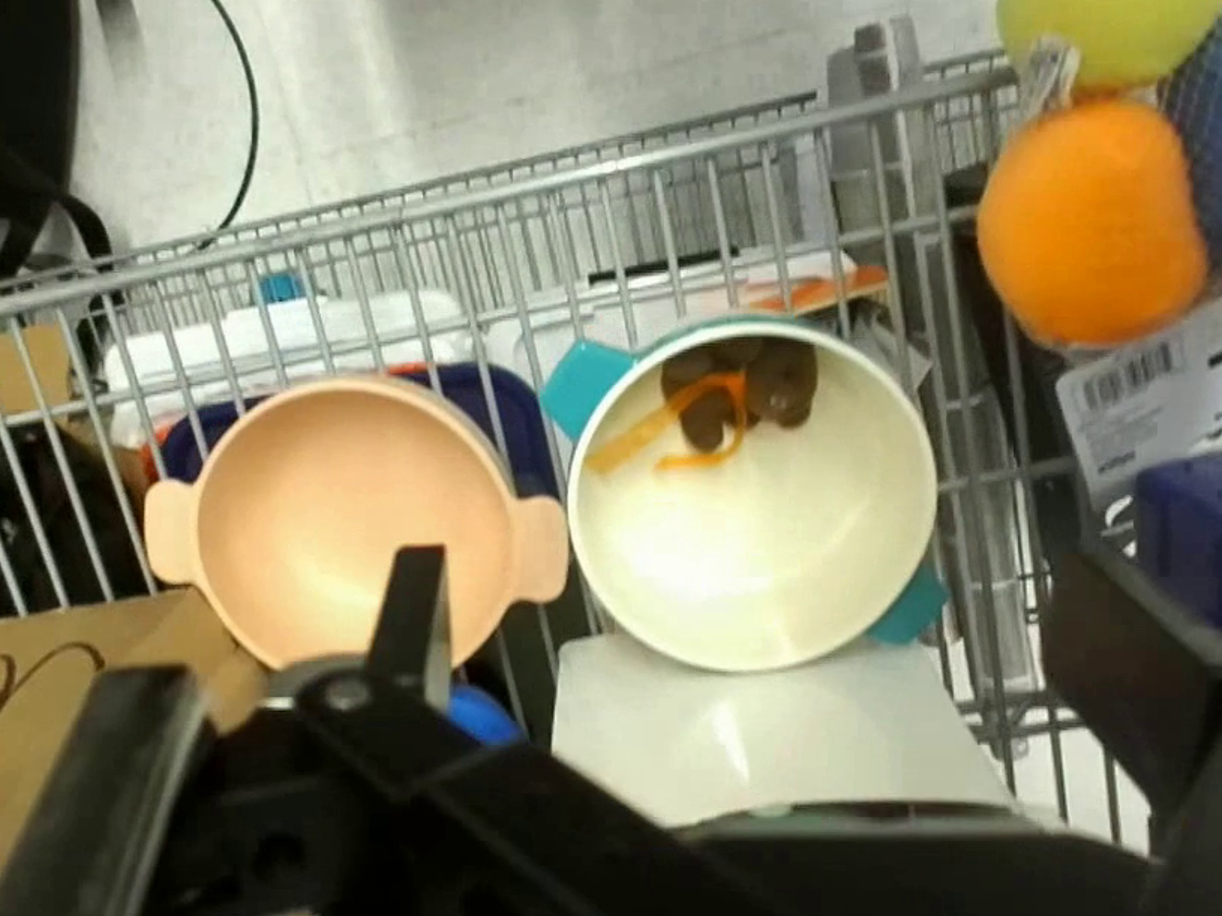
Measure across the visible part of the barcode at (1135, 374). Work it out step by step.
Real span: about 3.3 cm
Edge pixels: (1086, 401), (1173, 354)
Span in the image = sqrt((1173 - 1086)^2 + (401 - 354)^2) = 99 px
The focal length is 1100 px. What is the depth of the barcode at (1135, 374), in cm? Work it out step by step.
Distance from the camera = focal length * real span / span in the image = 1100 * 3.3 / 99 = 36.7 cm
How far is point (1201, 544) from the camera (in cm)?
37.9
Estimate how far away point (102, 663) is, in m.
0.401
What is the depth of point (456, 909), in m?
0.096
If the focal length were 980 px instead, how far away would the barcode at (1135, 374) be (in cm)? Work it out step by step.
Distance from the camera = focal length * real span / span in the image = 980 * 3.3 / 99 = 32.7 cm
